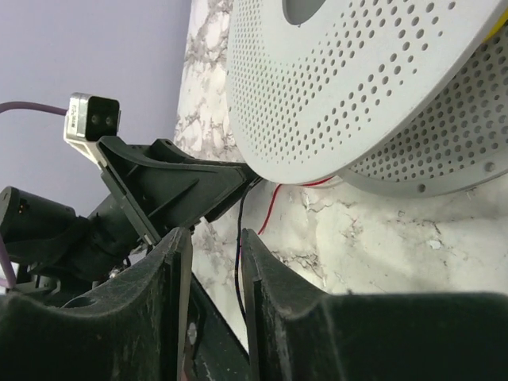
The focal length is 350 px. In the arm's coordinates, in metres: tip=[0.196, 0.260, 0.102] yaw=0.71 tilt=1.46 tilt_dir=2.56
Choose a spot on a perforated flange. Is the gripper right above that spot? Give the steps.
Perforated flange: pixel (488, 125)
Spot straight below the gripper: (380, 252)
Offset right in the picture: about 0.068 m
Offset up in the picture: about 0.038 m
Picture right, in the arm's axes = (cos(yaw), sin(yaw)) = (cos(0.71), sin(0.71)) = (0.758, 0.652)
Picture up, in the arm's axes = (-sin(yaw), cos(yaw)) = (-0.652, 0.758)
Move = offset right * picture right + offset up * picture up = 0.068 * (0.758, 0.652) + 0.038 * (-0.652, 0.758) = (0.027, 0.073) m
New position = tip + move = (0.196, 0.260) + (0.027, 0.073) = (0.223, 0.333) m
Length of the move = sqrt(0.027^2 + 0.073^2) = 0.078 m
Lined up (within 0.02 m)? 0.078 >= 0.02, so no
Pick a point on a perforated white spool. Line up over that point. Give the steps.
Perforated white spool: pixel (333, 78)
Spot straight below the gripper: (380, 252)
Offset right in the picture: about 0.059 m (as if seen from straight overhead; perspective puts the point's pixel left of the landing spot)
Offset up in the picture: about 0.046 m
Picture right, in the arm's axes = (cos(yaw), sin(yaw)) = (cos(0.71), sin(0.71)) = (0.758, 0.652)
Picture up, in the arm's axes = (-sin(yaw), cos(yaw)) = (-0.652, 0.758)
Move = offset right * picture right + offset up * picture up = 0.059 * (0.758, 0.652) + 0.046 * (-0.652, 0.758) = (0.015, 0.073) m
New position = tip + move = (0.196, 0.260) + (0.015, 0.073) = (0.211, 0.333) m
Length of the move = sqrt(0.015^2 + 0.073^2) = 0.075 m
Lined up to begin with (within 0.02 m)? 0.075 >= 0.02, so no
